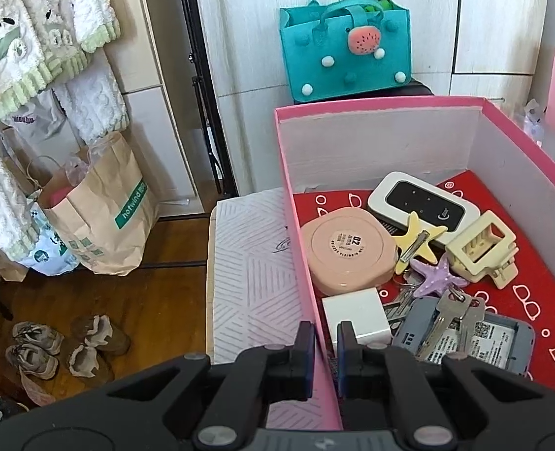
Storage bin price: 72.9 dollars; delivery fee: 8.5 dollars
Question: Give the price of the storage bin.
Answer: 72.9 dollars

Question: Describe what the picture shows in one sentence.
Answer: A black gripper is at a pink-edged white box holding a round peach case, star-shaped clips and other small items, with a paper bag and shoes on the floor nearby.

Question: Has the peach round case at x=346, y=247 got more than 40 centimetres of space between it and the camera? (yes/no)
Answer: no

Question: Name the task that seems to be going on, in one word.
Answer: Sorting

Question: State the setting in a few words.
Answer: Indoors, a room with a wooden floor

